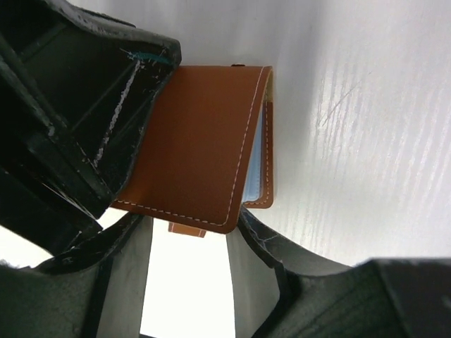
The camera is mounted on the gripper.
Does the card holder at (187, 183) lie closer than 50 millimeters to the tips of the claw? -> yes
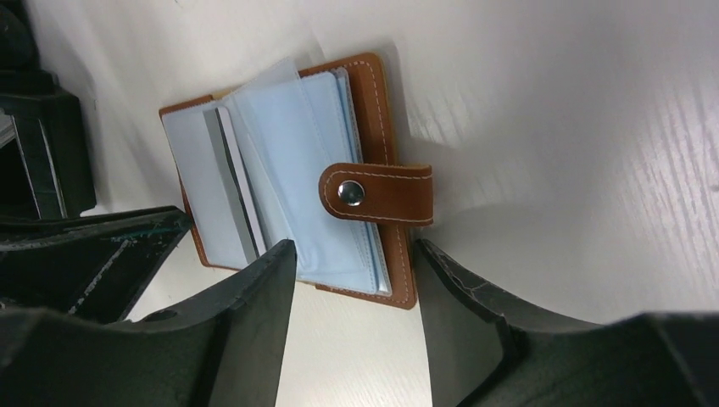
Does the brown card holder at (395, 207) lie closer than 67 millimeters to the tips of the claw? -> yes
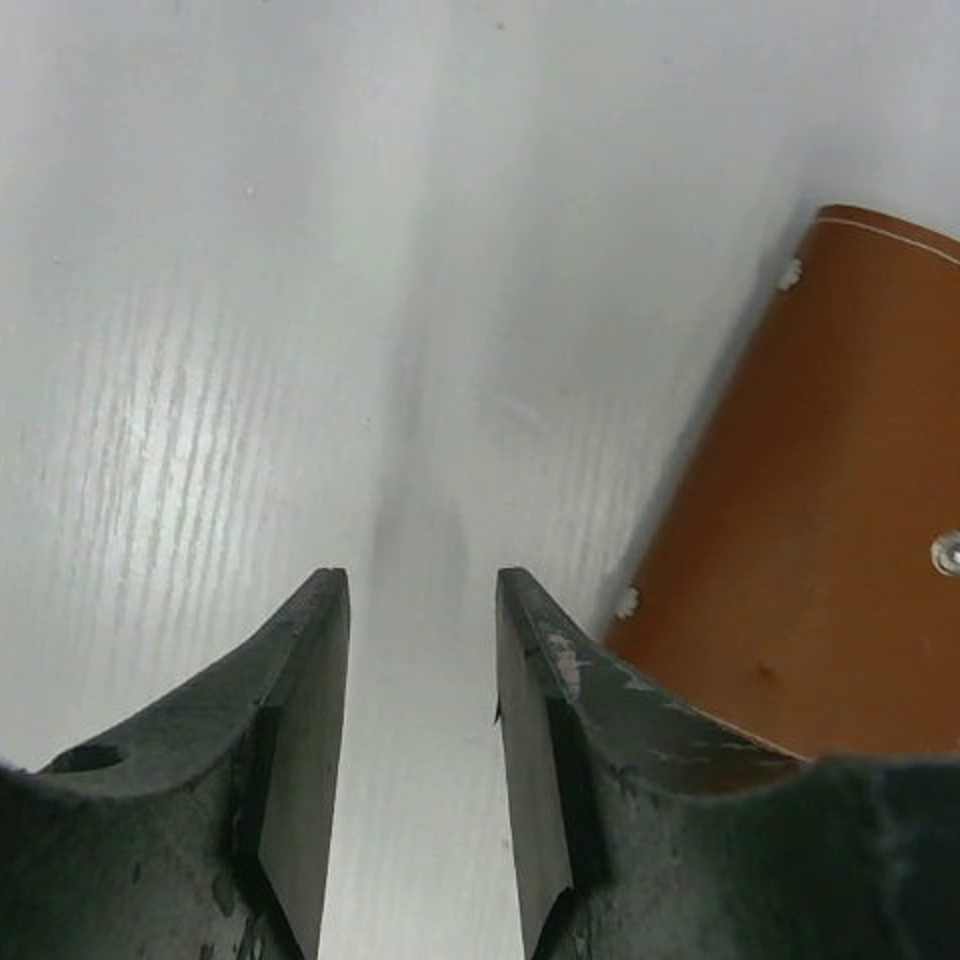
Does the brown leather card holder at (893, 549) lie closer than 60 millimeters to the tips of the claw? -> no
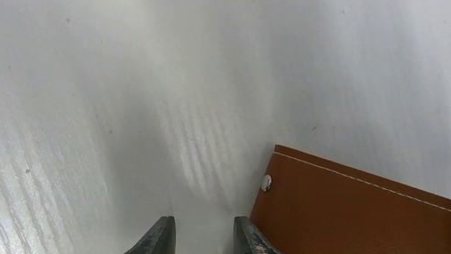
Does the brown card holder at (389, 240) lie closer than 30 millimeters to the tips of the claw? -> no
